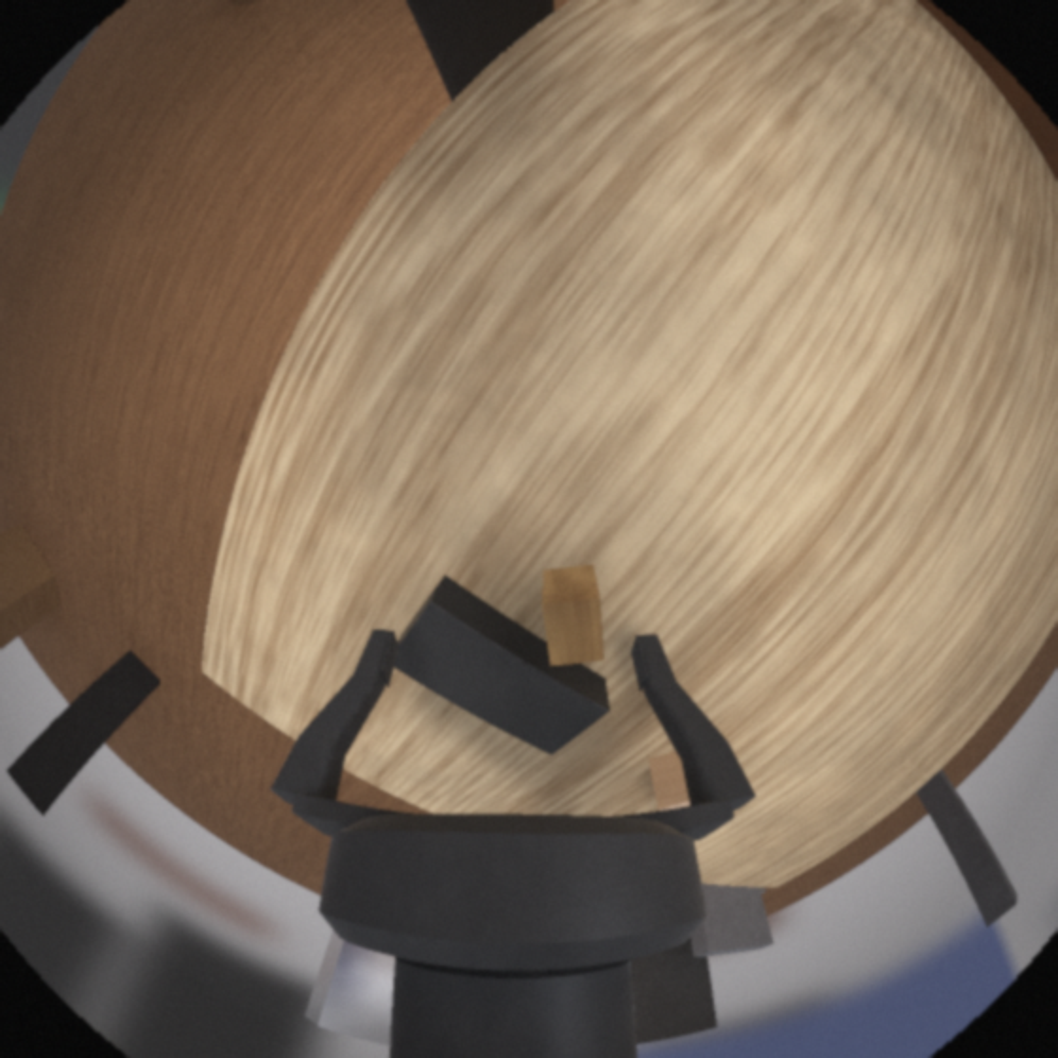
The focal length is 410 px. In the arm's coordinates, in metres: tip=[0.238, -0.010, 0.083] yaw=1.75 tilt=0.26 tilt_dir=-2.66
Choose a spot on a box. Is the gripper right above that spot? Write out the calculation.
Box: at (497, 669)
Spot straight below the gripper: (522, 591)
Gap right in the picture ≈ -0.007 m
Gap up in the picture ≈ -0.023 m
Picture right, in the arm's axes = (cos(yaw), sin(yaw)) = (cos(1.75), sin(1.75)) = (-0.178, 0.984)
Picture up, in the arm's axes = (-sin(yaw), cos(yaw)) = (-0.984, -0.178)
Move = gap right * picture right + gap up * picture up = -0.007 * (-0.178, 0.984) + (-0.023) * (-0.984, -0.178) = (0.024, -0.003) m
New position = tip + move = (0.238, -0.010) + (0.024, -0.003) = (0.262, -0.013) m
Length of the move = sqrt(0.024^2 + (-0.003)^2) = 0.024 m
Lined up (within 0.02 m)? 0.024 >= 0.02, so no
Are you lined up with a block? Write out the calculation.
Block: at (573, 614)
Spot straight below the gripper: (522, 591)
Gap right in the picture ≈ 0.019 m
Gap up in the picture ≈ 0.007 m, after correcting for the viewing angle (in raw pixels, the point is below the landing spot)
Picture right, in the arm's axes = (cos(yaw), sin(yaw)) = (cos(1.75), sin(1.75)) = (-0.178, 0.984)
Picture up, in the arm's axes = (-sin(yaw), cos(yaw)) = (-0.984, -0.178)
Move = gap right * picture right + gap up * picture up = 0.019 * (-0.178, 0.984) + 0.007 * (-0.984, -0.178) = (-0.010, 0.017) m
New position = tip + move = (0.238, -0.010) + (-0.010, 0.017) = (0.228, 0.007) m
Length of the move = sqrt((-0.010)^2 + 0.017^2) = 0.01972 m
Lined up (within 0.02 m)? 0.01972 < 0.02, so yes
